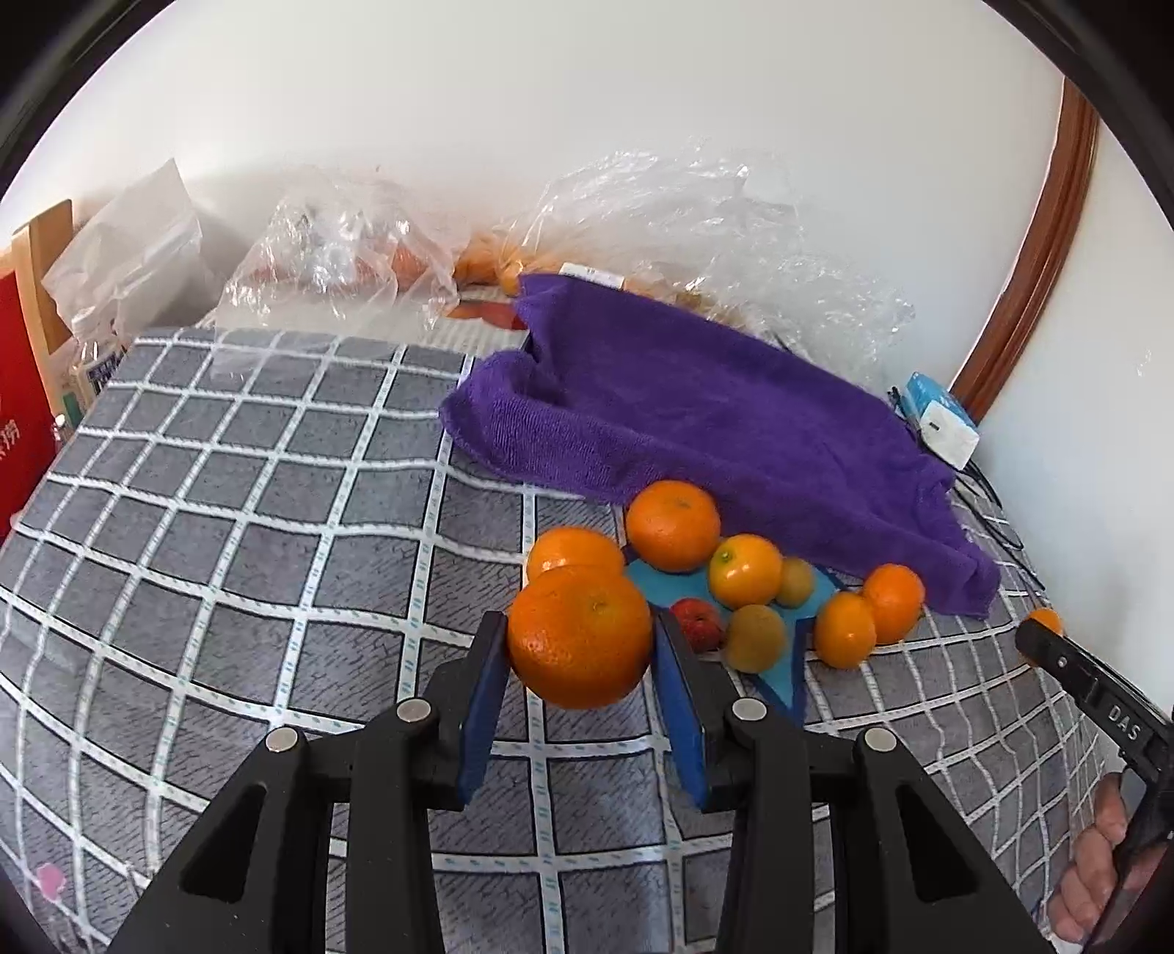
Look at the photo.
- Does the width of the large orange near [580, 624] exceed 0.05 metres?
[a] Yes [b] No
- [b]
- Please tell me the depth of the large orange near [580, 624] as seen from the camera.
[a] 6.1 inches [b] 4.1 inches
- [b]
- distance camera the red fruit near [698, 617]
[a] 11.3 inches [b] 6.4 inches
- [b]
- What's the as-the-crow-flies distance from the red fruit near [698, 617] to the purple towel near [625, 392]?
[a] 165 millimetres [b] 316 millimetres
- [a]
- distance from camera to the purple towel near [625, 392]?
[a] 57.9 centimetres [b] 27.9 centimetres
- [b]
